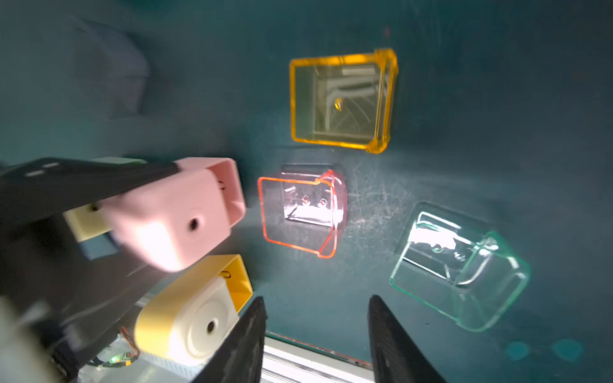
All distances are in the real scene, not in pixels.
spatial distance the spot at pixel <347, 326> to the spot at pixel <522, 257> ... 14.7 cm
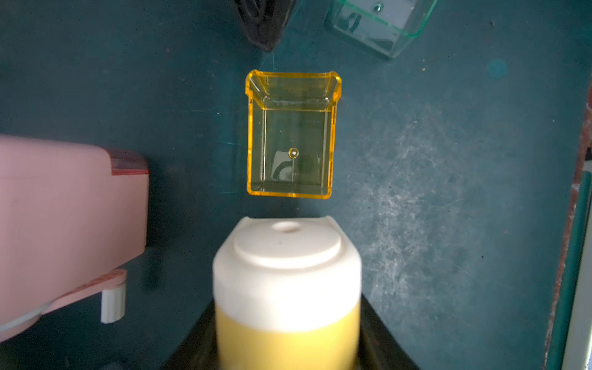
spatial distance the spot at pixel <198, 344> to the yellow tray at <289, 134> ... 10.4 cm
